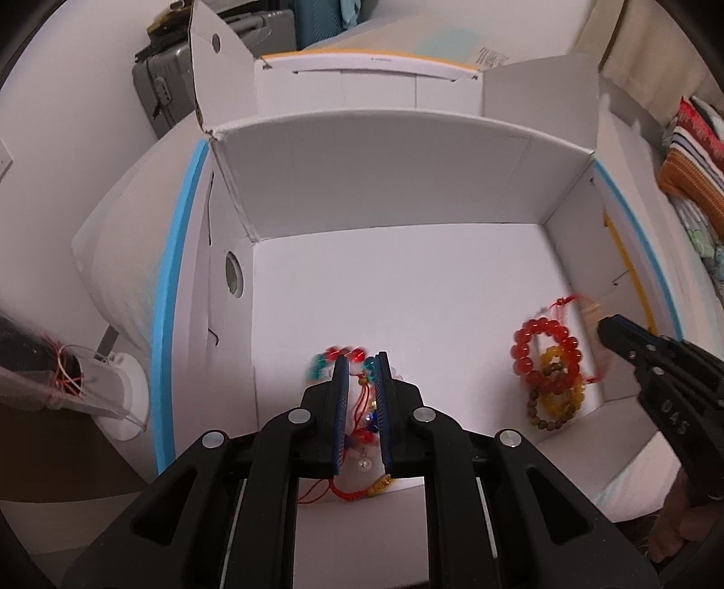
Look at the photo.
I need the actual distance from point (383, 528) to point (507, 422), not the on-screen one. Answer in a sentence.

Between point (383, 528) and point (507, 422), the distance is 13.3cm.

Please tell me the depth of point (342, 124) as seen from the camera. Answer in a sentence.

Point (342, 124) is at a depth of 15.1cm.

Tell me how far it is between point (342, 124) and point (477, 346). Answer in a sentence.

From point (342, 124) to point (477, 346) it is 19.5cm.

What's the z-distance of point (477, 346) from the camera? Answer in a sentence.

Point (477, 346) has a depth from the camera of 21.4cm.

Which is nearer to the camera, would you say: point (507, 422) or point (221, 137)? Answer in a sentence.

Of point (507, 422) and point (221, 137), nearest the camera position is point (221, 137).

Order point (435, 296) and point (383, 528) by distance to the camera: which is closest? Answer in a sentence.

In this photo, of point (435, 296) and point (383, 528), the one closer to the camera is point (383, 528).

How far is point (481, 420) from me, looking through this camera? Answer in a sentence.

The distance between the camera and point (481, 420) comes out to 18.9cm.

